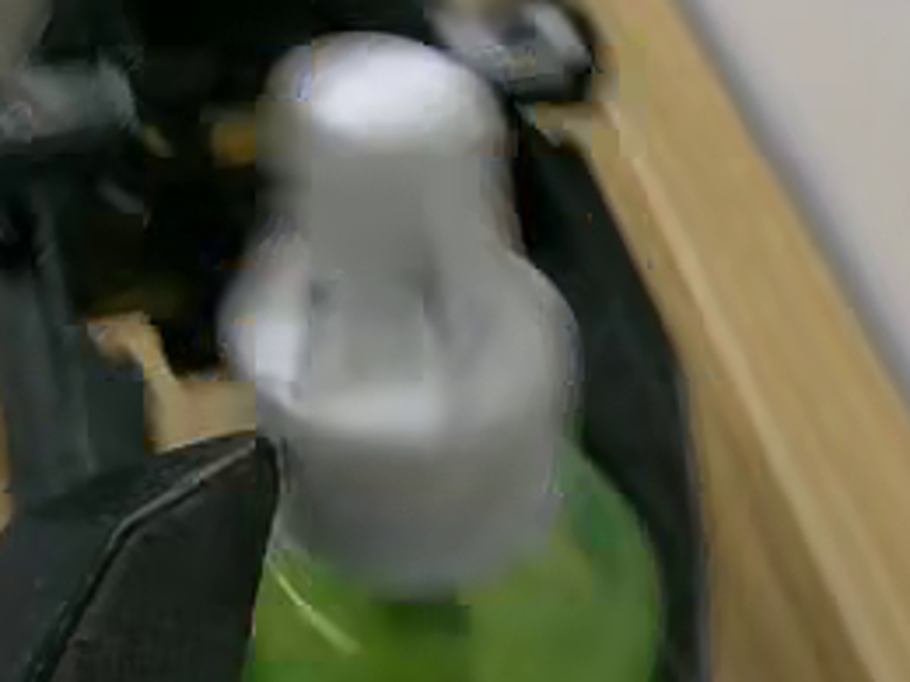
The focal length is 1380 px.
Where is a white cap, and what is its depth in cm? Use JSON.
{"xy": [404, 344], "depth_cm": 10.9}
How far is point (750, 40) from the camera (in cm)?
58.2
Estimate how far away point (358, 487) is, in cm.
11.1
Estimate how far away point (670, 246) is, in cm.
47.0
